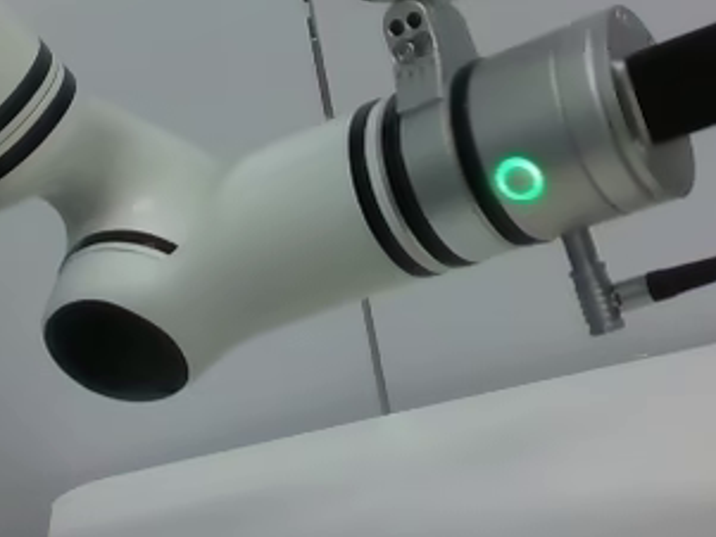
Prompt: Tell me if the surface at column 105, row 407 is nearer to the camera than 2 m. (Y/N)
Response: Y

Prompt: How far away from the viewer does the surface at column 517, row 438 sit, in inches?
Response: Somewhere near 32.1 in.

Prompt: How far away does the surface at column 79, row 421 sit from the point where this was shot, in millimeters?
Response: I'd say 862 mm.

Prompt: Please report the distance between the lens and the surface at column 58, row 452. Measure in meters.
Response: Depth: 0.864 m.

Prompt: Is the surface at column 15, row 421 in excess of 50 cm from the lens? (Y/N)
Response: Y

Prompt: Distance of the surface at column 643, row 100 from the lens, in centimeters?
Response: The surface at column 643, row 100 sits about 45.4 cm away.

